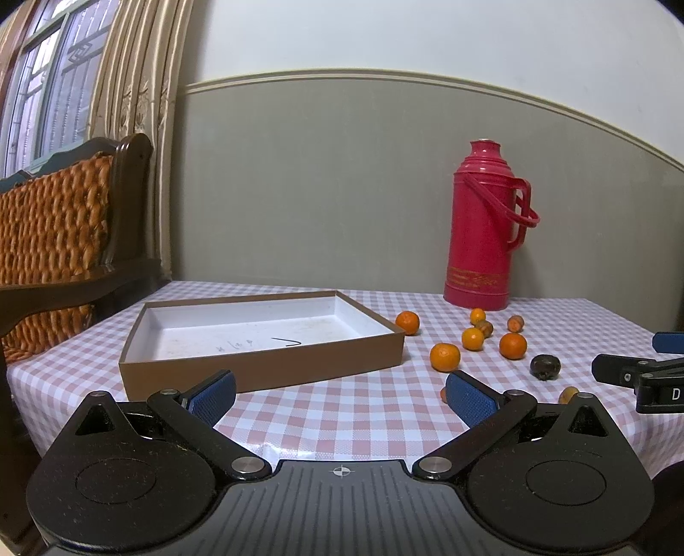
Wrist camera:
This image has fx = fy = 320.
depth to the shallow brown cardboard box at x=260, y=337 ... 45.5 centimeters
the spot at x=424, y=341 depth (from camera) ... 47.5 centimeters
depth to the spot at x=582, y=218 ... 70.9 centimeters
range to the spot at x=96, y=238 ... 58.2 centimeters
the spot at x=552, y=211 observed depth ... 71.4 centimeters
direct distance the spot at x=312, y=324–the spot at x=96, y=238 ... 56.4 centimeters
